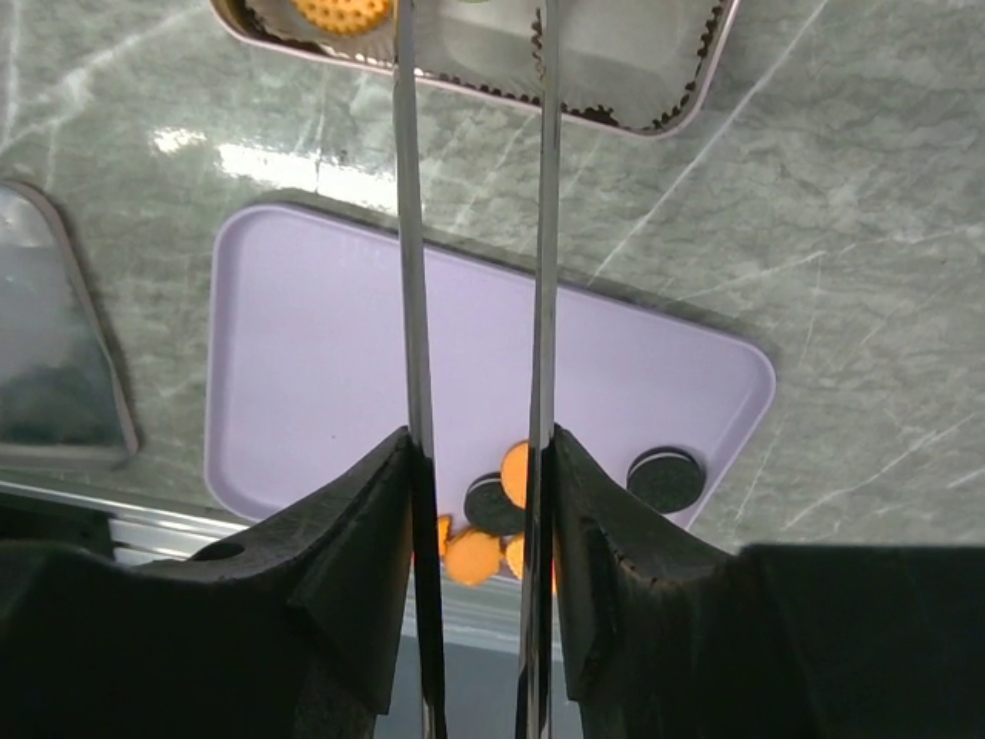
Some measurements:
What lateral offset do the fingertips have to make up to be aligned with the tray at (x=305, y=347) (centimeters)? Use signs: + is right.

-10.8

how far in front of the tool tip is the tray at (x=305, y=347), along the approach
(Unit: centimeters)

14.5

